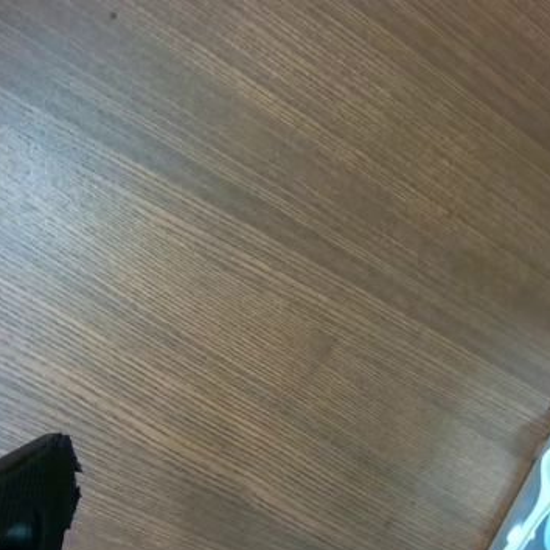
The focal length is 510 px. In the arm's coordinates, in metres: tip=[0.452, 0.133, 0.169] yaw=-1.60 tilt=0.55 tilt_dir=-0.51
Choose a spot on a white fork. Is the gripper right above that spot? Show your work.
White fork: pixel (524, 530)
Spot straight below the gripper: (226, 352)
Gap right in the picture ≈ 0.185 m
Gap up in the picture ≈ -0.117 m
Picture right, in the arm's axes = (cos(yaw), sin(yaw)) = (cos(-1.60), sin(-1.60)) = (-0.029, -1.000)
Picture up, in the arm's axes = (-sin(yaw), cos(yaw)) = (1.000, -0.029)
Move = gap right × picture right + gap up × picture up = 0.185 × (-0.029, -1.000) + (-0.117) × (1.000, -0.029) = (-0.122, -0.182) m
Goal = tip + move = (0.452, 0.133) + (-0.122, -0.182) = (0.330, -0.049) m
Distance to move = √((-0.122)² + (-0.182)²) = 0.219 m
Lined up (within 0.02 m)? 0.219 ≥ 0.02, so no
